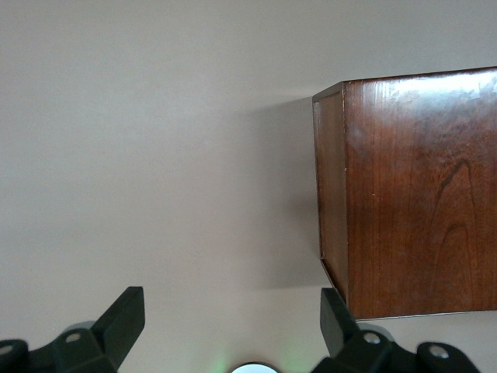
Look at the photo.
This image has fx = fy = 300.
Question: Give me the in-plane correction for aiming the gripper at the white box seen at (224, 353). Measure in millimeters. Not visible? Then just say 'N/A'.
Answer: N/A

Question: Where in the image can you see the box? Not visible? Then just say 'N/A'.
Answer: (418, 194)

